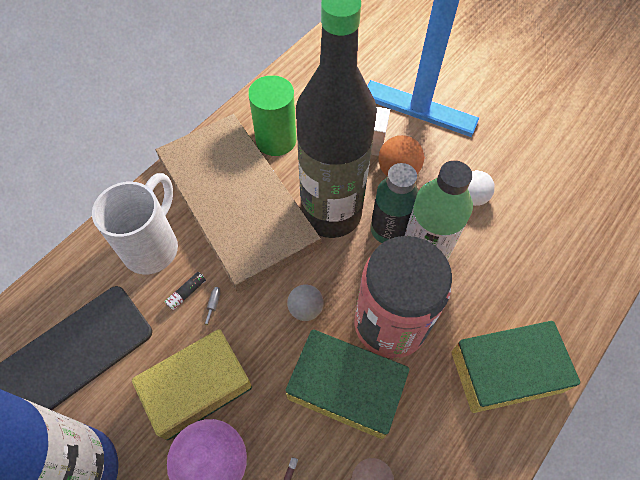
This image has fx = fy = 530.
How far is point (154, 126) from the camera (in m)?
1.58
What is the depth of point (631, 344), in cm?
127.9
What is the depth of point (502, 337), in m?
0.55
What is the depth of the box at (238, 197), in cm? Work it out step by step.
Physical span ≈ 11.2 cm
Edges: (197, 222), (276, 175)
Span in pixels = √((276 - 197)² + (222 - 175)²) = 92 px
Depth = focal length × physical span / span in pixels = 530 × 11.2 / 92 = 64.5 cm
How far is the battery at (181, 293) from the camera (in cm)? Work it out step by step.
Physical span ≈ 5.1 cm
Edges: (168, 306), (202, 274)
Span in pixels = √((202 - 168)² + (306 - 274)²) = 47 px
Depth = focal length × physical span / span in pixels = 530 × 5.1 / 47 = 57.5 cm
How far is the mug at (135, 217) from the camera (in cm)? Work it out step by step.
Physical span ≈ 10.8 cm
Edges: (127, 182), (150, 273)
Span in pixels = √((150 - 127)² + (273 - 182)²) = 94 px
Depth = focal length × physical span / span in pixels = 530 × 10.8 / 94 = 60.9 cm
